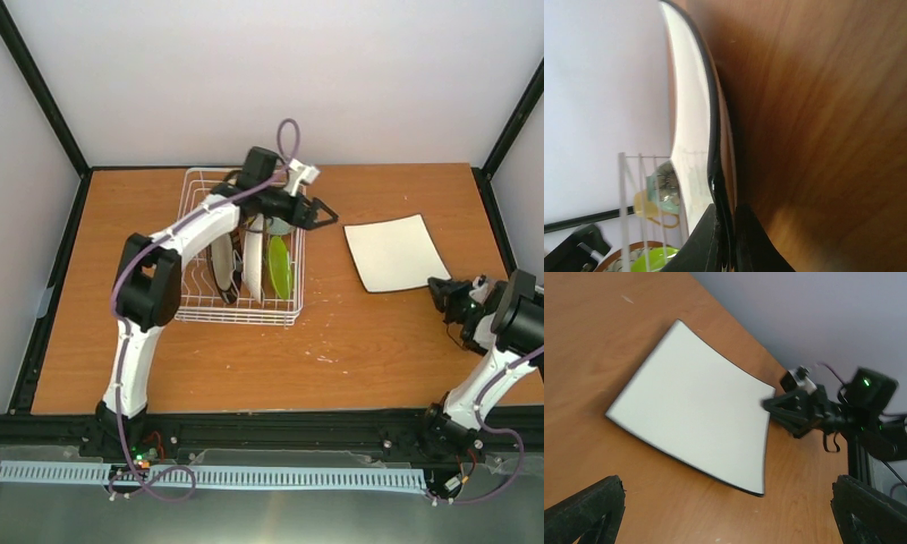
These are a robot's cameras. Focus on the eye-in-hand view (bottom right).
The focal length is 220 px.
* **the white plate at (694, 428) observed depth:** 297 mm
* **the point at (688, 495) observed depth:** 266 mm
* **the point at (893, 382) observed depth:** 331 mm
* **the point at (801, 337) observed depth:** 554 mm
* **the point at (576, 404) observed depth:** 235 mm
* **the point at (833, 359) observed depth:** 558 mm
